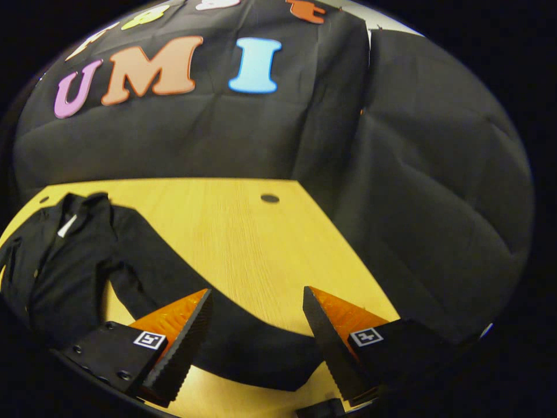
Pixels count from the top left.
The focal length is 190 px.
Which is closer to the camera if you compare the spot at pixel (x=310, y=119) and the spot at pixel (x=259, y=235)?
the spot at pixel (x=259, y=235)
checking depth order, the spot at pixel (x=306, y=151) or the spot at pixel (x=227, y=256) nearer the camera?
the spot at pixel (x=227, y=256)
Looking at this photo, what's the depth of the spot at pixel (x=372, y=242)?
68.7 cm
depth check: the spot at pixel (x=284, y=235) vs the spot at pixel (x=221, y=164), which is farther
the spot at pixel (x=221, y=164)
